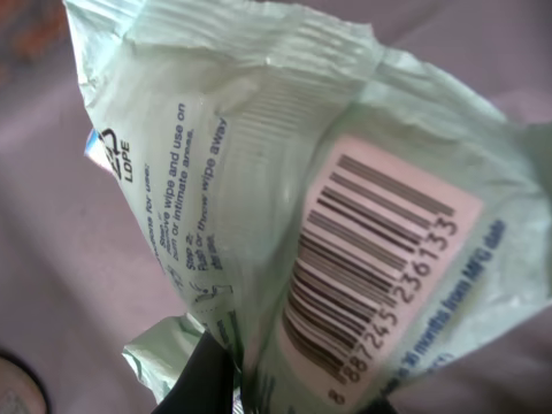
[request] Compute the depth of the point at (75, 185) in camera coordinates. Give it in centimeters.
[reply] 16.2 cm
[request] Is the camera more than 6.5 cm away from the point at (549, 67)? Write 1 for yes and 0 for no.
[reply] 1
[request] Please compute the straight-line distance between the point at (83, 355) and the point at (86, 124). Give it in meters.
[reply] 0.117 m
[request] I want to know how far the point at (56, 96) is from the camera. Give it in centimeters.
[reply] 14.9 cm
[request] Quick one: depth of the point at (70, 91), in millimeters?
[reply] 149 mm
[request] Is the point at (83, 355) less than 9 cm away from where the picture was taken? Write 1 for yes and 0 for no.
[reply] 0
